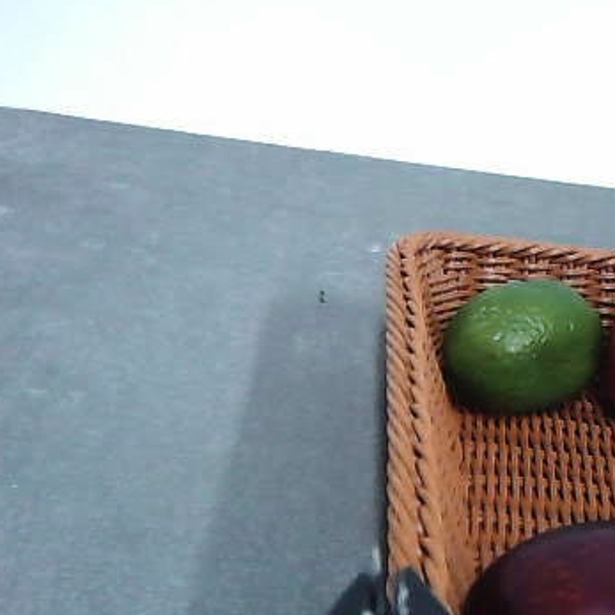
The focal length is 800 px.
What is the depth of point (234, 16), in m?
0.653
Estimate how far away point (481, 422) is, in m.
0.361
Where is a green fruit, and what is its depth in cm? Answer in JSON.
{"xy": [523, 341], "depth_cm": 33.6}
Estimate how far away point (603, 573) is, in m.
0.203
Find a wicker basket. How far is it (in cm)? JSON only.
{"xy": [475, 481], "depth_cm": 32.3}
